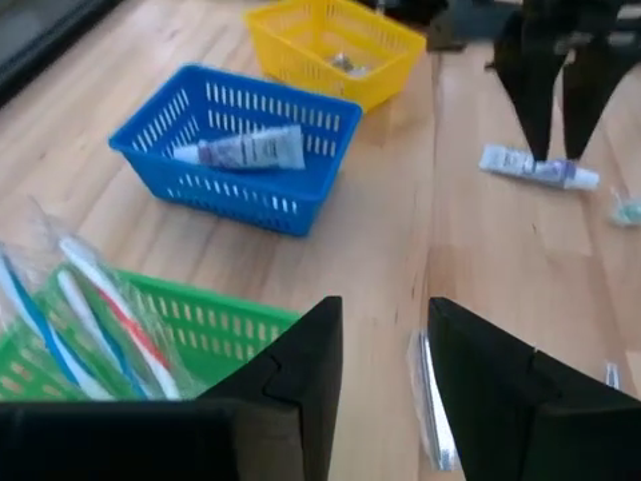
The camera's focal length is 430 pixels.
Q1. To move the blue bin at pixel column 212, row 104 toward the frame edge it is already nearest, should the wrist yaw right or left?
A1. Right.

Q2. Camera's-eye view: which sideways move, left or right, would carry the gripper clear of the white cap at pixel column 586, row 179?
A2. Left.

